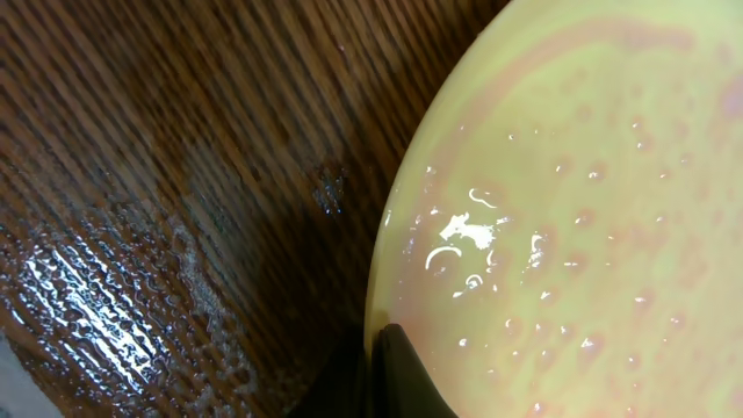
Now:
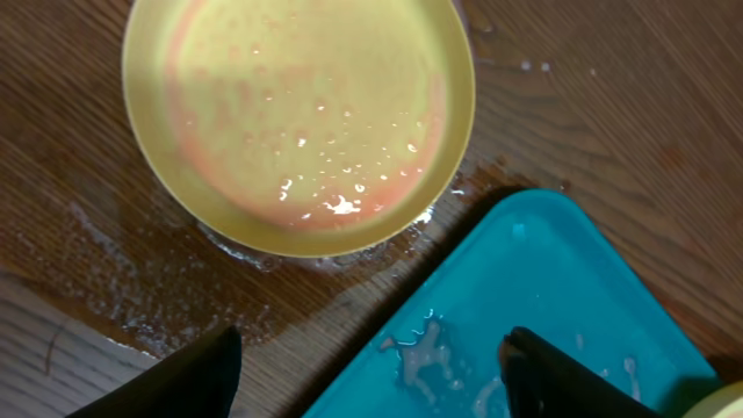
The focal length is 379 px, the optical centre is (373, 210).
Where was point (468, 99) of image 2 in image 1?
out of view
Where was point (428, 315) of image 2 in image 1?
out of view
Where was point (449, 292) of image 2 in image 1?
out of view
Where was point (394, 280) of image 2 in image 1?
out of view
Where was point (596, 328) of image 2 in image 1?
out of view
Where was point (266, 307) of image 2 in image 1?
out of view
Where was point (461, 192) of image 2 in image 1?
out of view
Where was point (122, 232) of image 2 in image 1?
[256, 306]
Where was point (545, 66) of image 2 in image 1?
out of view
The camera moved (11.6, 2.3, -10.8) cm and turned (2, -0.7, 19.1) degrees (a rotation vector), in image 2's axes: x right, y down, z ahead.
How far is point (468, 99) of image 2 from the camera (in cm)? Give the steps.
Match in image 1: out of view, so can't triangulate
Depth ≈ 22.4 cm
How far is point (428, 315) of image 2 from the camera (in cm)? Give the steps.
Match in image 1: out of view, so can't triangulate
Depth ≈ 24.3 cm
